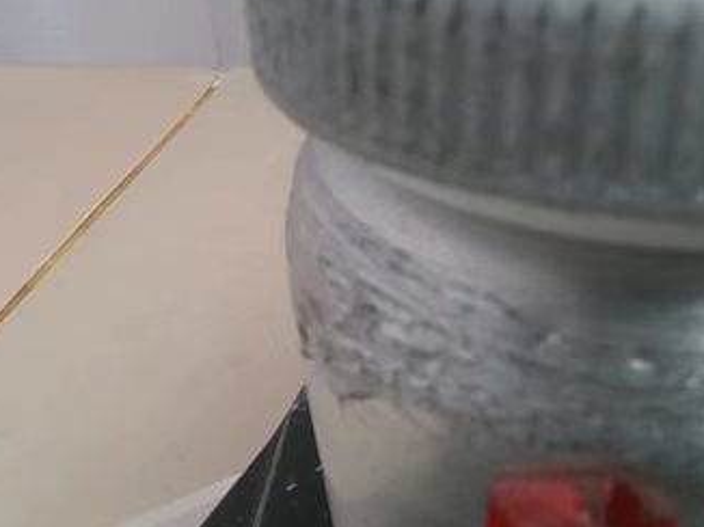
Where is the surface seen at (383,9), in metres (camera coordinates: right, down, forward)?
(0.002, -0.015, 0.050)

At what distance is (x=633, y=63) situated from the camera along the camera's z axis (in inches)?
1.77

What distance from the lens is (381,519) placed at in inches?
2.21

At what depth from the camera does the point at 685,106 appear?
0.148 feet

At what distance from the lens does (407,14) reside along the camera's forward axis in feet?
0.163

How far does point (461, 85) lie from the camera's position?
50mm

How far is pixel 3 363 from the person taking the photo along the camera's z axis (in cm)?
35.2

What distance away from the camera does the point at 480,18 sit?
0.047 metres

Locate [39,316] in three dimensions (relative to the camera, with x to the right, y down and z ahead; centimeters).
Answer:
(-13.1, 2.3, 38.0)

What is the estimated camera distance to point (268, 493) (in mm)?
68

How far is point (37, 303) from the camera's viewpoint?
0.390 meters

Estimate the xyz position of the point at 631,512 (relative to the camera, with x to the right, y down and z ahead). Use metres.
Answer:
(0.018, 0.016, 0.052)
